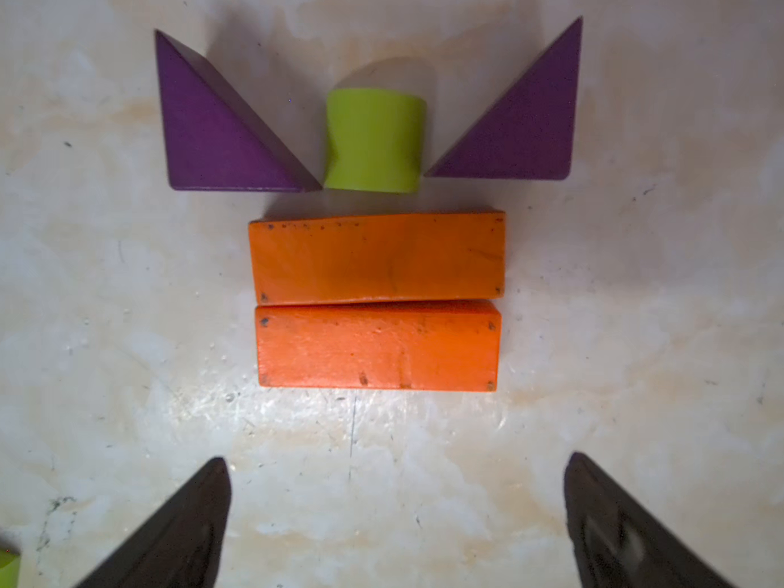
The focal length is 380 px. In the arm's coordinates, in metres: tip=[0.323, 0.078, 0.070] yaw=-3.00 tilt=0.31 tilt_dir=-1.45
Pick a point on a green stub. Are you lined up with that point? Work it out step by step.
Green stub: pixel (372, 118)
Going straight down, the gripper lands at: (387, 390)
Offset right in the picture ~ -0.006 m
Offset up in the picture ~ 0.091 m
Picture right, in the arm's axes = (cos(yaw), sin(yaw)) = (cos(-3.00), sin(-3.00)) = (-0.990, -0.141)
Picture up, in the arm's axes = (-sin(yaw), cos(yaw)) = (0.141, -0.990)
Move = offset right * picture right + offset up * picture up = -0.006 * (-0.990, -0.141) + 0.091 * (0.141, -0.990) = (0.019, -0.089) m
New position = tip + move = (0.323, 0.078) + (0.019, -0.089) = (0.342, -0.011) m
Length of the move = sqrt(0.019**2 + (-0.089)**2) = 0.091 m
Lined up (within 0.02 m)? 0.091 >= 0.02, so no
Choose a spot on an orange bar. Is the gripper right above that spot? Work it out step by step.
Orange bar: pixel (422, 345)
Going straight down, the gripper lands at: (387, 390)
Offset right in the picture ~ 0.013 m
Offset up in the picture ~ 0.017 m
Picture right, in the arm's axes = (cos(yaw), sin(yaw)) = (cos(-3.00), sin(-3.00)) = (-0.990, -0.141)
Picture up, in the arm's axes = (-sin(yaw), cos(yaw)) = (0.141, -0.990)
Move = offset right * picture right + offset up * picture up = 0.013 * (-0.990, -0.141) + 0.017 * (0.141, -0.990) = (-0.010, -0.019) m
New position = tip + move = (0.323, 0.078) + (-0.010, -0.019) = (0.313, 0.059) m
Length of the move = sqrt((-0.010)**2 + (-0.019)**2) = 0.021 m
Lined up (within 0.02 m)? 0.021 >= 0.02, so no
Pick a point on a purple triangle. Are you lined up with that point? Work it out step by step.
Purple triangle: pixel (516, 143)
Going straight down, the gripper lands at: (387, 390)
Offset right in the picture ~ 0.038 m
Offset up in the picture ~ 0.082 m
Picture right, in the arm's axes = (cos(yaw), sin(yaw)) = (cos(-3.00), sin(-3.00)) = (-0.990, -0.141)
Picture up, in the arm's axes = (-sin(yaw), cos(yaw)) = (0.141, -0.990)
Move = offset right * picture right + offset up * picture up = 0.038 * (-0.990, -0.141) + 0.082 * (0.141, -0.990) = (-0.026, -0.087) m
New position = tip + move = (0.323, 0.078) + (-0.026, -0.087) = (0.297, -0.009) m
Length of the move = sqrt((-0.026)**2 + (-0.087)**2) = 0.091 m
Lined up (within 0.02 m)? 0.091 >= 0.02, so no
